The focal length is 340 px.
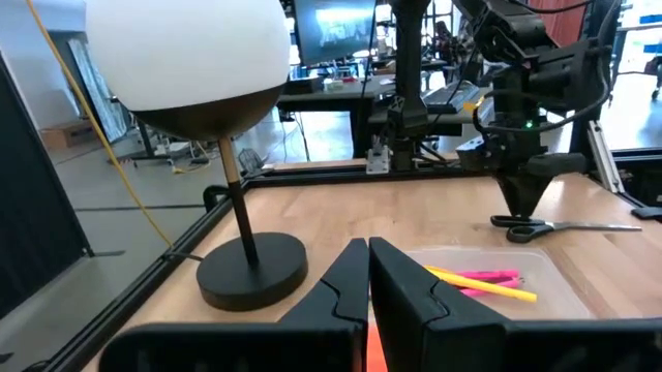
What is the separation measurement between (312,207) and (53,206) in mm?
2183

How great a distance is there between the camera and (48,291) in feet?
6.210

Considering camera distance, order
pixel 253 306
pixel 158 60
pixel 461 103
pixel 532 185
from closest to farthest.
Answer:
pixel 158 60
pixel 253 306
pixel 532 185
pixel 461 103

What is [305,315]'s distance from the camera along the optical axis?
60mm

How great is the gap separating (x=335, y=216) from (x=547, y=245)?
340 millimetres

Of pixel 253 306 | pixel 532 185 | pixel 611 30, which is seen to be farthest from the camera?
pixel 611 30

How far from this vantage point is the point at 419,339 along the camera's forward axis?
0.061m

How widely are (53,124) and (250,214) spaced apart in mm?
4611

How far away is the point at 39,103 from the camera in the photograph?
378.1 centimetres

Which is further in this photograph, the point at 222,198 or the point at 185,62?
the point at 222,198

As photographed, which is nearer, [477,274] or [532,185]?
[477,274]

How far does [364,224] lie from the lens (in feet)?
1.926

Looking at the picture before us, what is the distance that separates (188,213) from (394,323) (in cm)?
287.7

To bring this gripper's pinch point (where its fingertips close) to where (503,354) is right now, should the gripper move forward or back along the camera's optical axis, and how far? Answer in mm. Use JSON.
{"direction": "back", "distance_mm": 73}

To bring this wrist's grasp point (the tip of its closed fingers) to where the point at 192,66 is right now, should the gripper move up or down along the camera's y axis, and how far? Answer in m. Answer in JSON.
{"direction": "up", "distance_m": 0.128}

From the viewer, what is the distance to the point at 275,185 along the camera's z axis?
31.66 inches

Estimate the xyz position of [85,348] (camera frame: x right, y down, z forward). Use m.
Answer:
(-0.275, 0.177, 0.367)

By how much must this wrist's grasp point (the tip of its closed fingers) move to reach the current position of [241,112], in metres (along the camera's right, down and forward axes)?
(-0.104, -0.098, 0.231)

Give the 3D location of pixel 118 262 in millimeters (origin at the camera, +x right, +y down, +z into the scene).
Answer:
(-1368, 468, 2110)

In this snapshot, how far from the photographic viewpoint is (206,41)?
293mm

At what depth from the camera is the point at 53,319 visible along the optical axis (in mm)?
1673

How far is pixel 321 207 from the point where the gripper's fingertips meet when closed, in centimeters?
56.5

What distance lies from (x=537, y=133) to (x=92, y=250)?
8.866ft

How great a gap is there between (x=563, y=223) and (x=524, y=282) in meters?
0.178

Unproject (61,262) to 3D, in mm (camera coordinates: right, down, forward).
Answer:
(-1697, 460, 2065)

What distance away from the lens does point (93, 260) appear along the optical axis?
2.154 metres

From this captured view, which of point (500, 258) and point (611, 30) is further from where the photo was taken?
point (611, 30)
